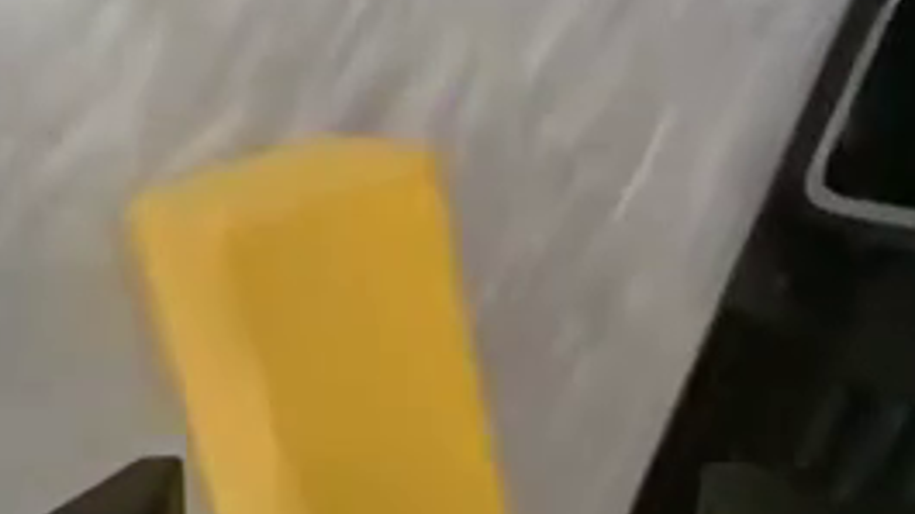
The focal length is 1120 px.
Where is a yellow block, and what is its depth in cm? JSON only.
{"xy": [329, 398], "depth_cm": 13.0}
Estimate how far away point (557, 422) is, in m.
0.19
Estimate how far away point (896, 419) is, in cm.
18.1
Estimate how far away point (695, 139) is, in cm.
19.1
